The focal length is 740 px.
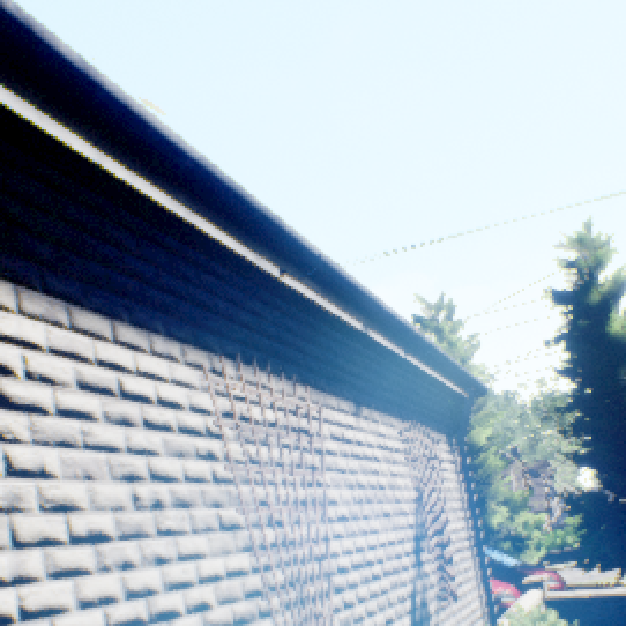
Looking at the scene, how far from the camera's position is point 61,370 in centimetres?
290

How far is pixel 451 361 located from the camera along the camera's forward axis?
7.86 m

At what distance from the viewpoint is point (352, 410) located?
5.80m

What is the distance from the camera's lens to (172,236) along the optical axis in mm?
3951

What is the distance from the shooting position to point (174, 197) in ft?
11.7

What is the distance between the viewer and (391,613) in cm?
540

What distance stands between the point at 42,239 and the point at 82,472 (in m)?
0.90

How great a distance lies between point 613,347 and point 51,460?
75.1 ft

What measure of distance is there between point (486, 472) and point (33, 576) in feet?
75.7

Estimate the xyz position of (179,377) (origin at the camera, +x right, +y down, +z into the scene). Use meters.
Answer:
(-0.63, 0.33, 3.63)

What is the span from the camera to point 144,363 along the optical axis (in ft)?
11.2

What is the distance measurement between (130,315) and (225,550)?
120cm

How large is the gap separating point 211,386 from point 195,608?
112 centimetres

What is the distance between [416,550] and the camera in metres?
6.42

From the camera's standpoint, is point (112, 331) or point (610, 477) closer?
point (112, 331)

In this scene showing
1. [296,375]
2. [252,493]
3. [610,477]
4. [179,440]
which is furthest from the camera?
[610,477]

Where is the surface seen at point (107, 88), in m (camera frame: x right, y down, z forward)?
(-0.72, -0.77, 2.94)

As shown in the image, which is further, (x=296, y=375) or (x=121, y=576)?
(x=296, y=375)

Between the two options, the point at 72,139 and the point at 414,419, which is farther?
the point at 414,419

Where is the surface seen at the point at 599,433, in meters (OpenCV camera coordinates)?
(9.06, 3.82, 22.21)

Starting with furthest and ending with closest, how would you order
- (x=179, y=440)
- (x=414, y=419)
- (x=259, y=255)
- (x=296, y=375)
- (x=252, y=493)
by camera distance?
(x=414, y=419) > (x=296, y=375) > (x=259, y=255) > (x=252, y=493) > (x=179, y=440)

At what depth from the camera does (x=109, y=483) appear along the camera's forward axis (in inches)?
116

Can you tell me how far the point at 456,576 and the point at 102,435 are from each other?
5592 mm
